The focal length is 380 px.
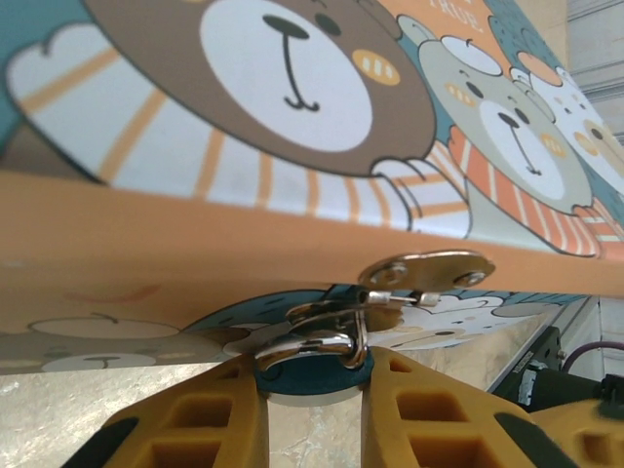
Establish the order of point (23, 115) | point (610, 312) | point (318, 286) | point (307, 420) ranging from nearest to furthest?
point (23, 115) < point (318, 286) < point (307, 420) < point (610, 312)

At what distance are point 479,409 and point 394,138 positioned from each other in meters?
0.048

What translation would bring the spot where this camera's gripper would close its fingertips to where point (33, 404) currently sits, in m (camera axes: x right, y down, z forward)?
(-0.095, 0.025, 0.035)

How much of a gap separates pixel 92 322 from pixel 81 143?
0.126ft

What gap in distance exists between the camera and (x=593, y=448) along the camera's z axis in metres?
0.131

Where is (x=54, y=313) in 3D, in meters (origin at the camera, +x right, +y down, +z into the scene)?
(-0.037, 0.012, 0.054)

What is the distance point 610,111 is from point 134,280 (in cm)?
67.6

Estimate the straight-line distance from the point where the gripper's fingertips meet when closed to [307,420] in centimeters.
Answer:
13.5

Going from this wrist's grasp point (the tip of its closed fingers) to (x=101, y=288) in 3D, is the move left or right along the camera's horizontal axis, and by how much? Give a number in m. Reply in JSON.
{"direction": "left", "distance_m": 0.027}

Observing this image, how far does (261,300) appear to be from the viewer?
6.1 centimetres

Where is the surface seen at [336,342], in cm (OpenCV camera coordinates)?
(0.5, 2.0, 6.9)

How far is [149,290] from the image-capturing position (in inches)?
2.02

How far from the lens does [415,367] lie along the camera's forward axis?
81 mm

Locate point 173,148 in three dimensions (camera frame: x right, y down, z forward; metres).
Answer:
(-0.013, -0.008, 0.037)

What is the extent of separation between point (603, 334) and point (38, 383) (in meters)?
0.753

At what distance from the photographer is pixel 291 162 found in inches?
1.68

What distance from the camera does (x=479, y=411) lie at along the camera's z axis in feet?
0.209

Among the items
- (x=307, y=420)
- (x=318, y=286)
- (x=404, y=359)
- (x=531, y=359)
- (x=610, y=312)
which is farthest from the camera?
(x=610, y=312)

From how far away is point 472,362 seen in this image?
33.1cm

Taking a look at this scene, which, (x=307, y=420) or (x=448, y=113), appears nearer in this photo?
(x=448, y=113)

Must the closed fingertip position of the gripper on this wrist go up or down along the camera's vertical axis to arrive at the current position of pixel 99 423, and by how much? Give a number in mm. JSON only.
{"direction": "down", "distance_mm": 39}

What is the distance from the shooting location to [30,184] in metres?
0.031

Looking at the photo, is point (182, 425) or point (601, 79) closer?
point (182, 425)

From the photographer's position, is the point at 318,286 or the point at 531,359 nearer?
the point at 318,286

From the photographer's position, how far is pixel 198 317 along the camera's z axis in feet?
0.214

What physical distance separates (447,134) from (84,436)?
16.0cm

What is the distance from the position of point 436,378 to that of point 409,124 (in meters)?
0.050
